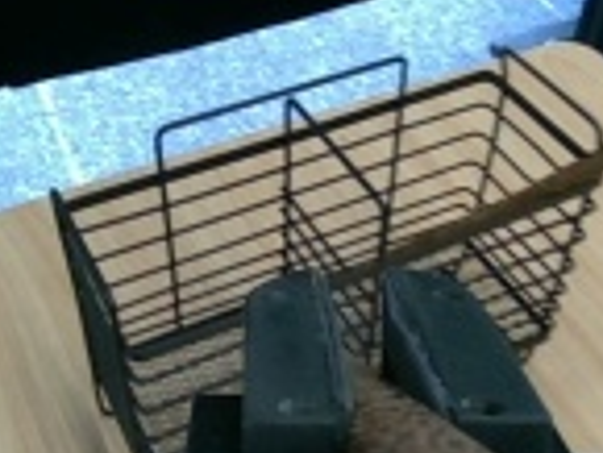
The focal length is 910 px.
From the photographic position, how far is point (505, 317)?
1.509 ft

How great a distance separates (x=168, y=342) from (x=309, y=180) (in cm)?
16.3

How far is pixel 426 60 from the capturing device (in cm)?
173.4

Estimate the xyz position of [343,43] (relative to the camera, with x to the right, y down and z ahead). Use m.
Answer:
(0.078, -0.347, 1.767)

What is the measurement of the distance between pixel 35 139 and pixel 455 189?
117.2cm

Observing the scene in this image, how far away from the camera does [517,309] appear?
461mm

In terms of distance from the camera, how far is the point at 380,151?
57.2 centimetres

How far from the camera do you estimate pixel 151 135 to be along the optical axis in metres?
1.58

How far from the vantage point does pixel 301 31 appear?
5.888 feet

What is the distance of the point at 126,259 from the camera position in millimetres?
499

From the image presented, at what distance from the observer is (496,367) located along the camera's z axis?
0.290ft

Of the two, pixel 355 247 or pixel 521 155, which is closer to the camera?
pixel 355 247

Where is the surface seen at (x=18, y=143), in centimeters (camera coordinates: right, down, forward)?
(-48.8, -14.1, 155.7)

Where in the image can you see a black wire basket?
(226, 238)

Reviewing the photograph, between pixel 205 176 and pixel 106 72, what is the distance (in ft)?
3.96

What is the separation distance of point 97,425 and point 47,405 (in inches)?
1.11
